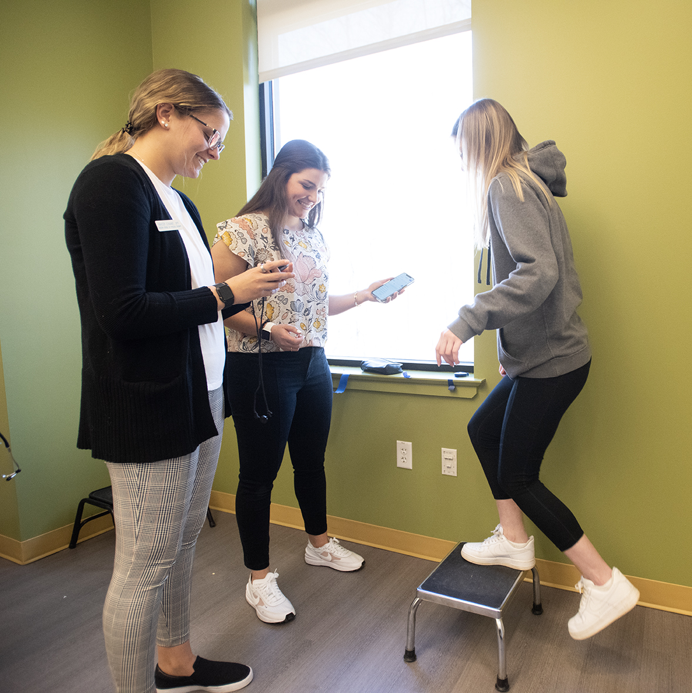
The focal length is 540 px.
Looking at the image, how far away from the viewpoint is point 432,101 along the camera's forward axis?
220 centimetres

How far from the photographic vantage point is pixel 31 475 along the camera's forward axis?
2.28 metres

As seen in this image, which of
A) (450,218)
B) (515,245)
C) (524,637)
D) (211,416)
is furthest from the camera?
(450,218)

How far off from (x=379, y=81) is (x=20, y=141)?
1507 millimetres

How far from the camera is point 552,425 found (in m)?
1.50

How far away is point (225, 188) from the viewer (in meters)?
2.60

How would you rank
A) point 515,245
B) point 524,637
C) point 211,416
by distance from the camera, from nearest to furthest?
point 211,416 < point 515,245 < point 524,637

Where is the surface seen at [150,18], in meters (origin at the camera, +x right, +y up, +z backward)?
(-1.00, 1.67, -2.75)

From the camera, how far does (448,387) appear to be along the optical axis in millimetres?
2072

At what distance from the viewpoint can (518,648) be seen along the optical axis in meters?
1.59

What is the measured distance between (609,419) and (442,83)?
1.44 metres

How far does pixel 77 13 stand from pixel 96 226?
2.07 meters

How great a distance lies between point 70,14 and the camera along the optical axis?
2357 mm

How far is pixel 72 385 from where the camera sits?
2.42 metres

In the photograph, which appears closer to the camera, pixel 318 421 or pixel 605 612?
pixel 605 612

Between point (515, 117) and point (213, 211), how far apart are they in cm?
147

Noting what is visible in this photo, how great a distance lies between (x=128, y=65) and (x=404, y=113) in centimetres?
141

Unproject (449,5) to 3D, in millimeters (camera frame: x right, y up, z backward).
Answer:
(394, 1300, -2057)

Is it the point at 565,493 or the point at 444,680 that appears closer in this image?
the point at 444,680

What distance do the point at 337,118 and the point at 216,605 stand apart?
2048mm

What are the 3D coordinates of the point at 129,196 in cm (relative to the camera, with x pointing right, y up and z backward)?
(-39, 27, -96)

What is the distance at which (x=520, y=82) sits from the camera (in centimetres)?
187

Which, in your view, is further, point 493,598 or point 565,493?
point 565,493
